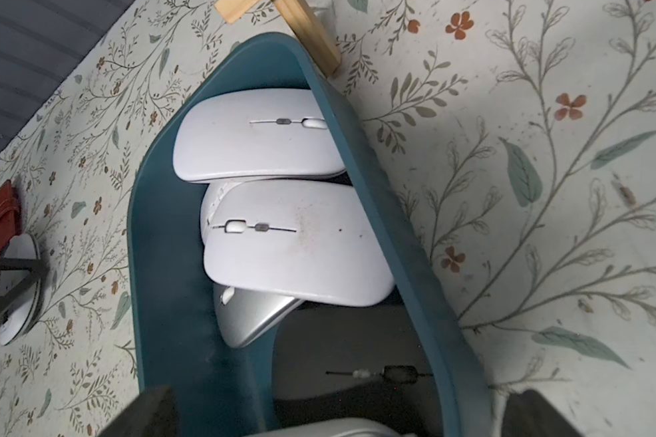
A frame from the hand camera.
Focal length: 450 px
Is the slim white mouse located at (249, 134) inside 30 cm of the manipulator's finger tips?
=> yes
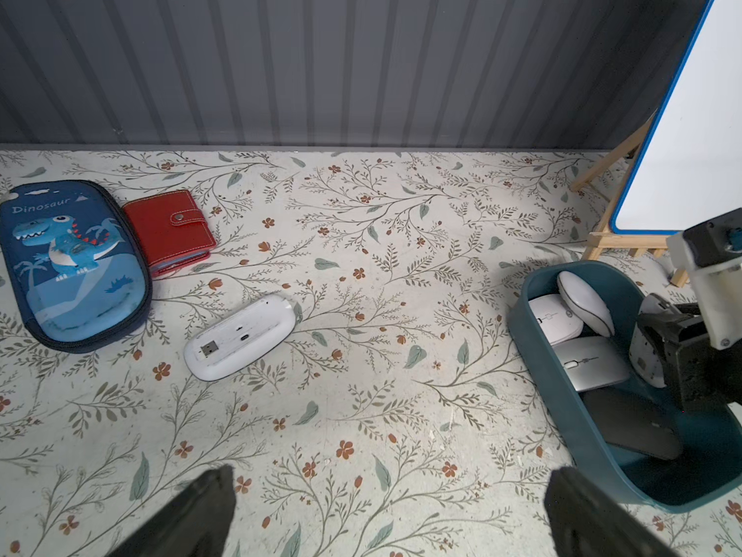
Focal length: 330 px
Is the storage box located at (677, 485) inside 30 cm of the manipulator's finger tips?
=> no
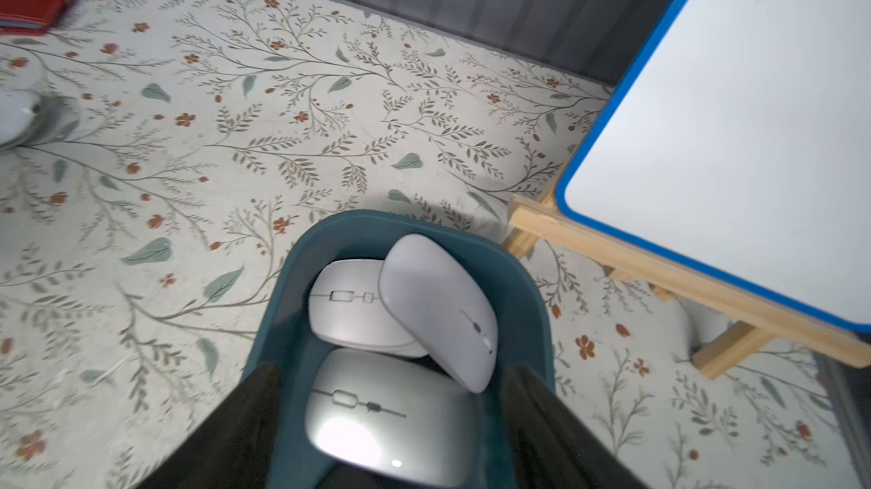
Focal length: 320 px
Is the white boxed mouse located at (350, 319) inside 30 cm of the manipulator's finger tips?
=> yes
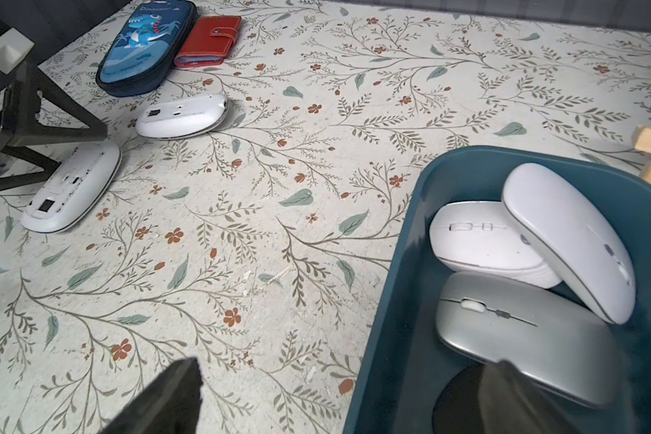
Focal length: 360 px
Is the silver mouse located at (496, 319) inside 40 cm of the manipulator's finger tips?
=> yes
